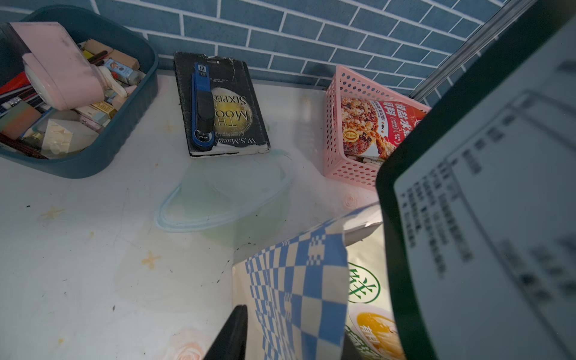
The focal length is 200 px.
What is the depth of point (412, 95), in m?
0.73
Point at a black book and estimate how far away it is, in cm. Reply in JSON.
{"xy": [238, 123], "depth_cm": 38.9}
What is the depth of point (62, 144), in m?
0.26
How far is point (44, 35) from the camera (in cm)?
25.1
